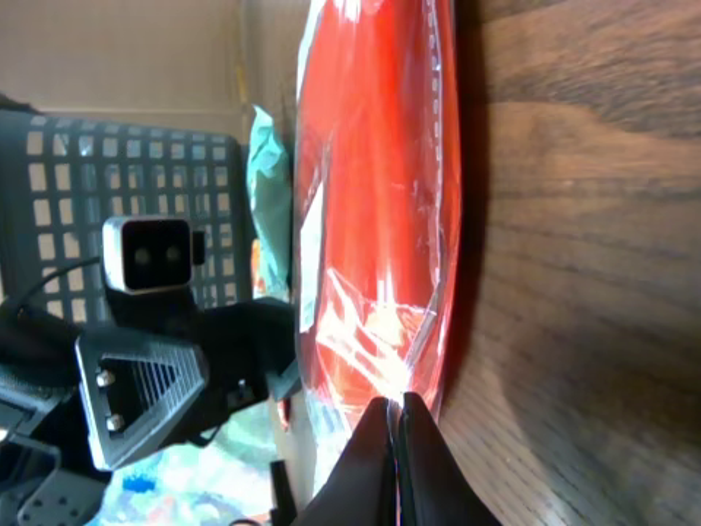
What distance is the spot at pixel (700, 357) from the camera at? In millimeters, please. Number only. 51
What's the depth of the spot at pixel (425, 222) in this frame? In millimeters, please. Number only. 109
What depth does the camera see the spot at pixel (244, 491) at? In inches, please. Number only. 45.0
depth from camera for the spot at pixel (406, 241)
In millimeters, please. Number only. 113
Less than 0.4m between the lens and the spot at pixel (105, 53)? No
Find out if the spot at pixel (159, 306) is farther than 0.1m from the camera Yes
